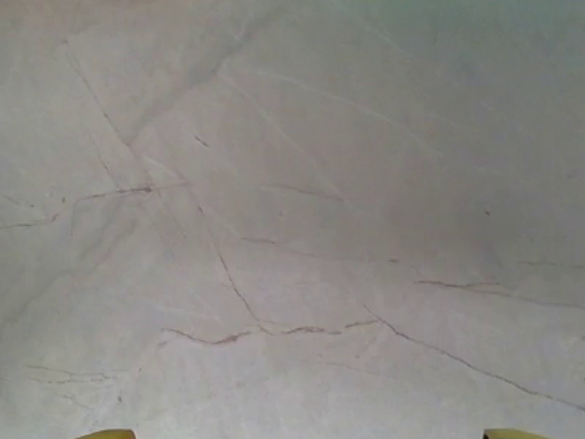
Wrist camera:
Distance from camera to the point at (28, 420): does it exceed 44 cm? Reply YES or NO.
NO
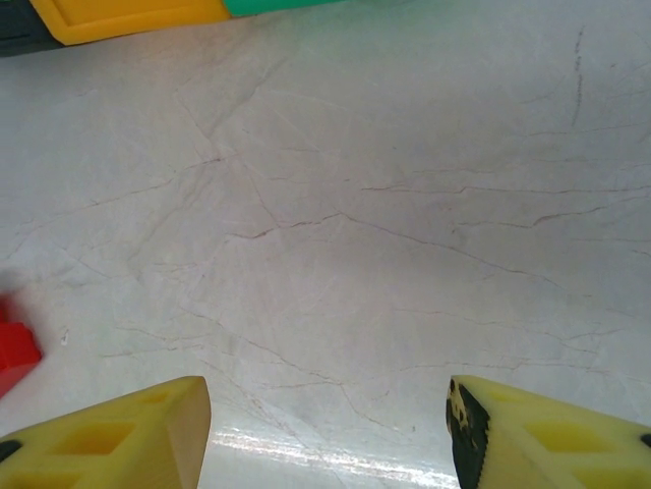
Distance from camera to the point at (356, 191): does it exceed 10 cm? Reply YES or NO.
YES
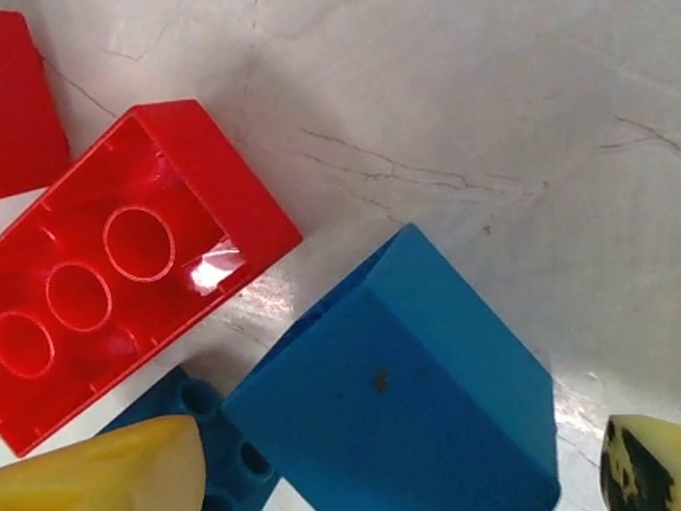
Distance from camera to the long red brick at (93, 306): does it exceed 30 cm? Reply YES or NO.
NO
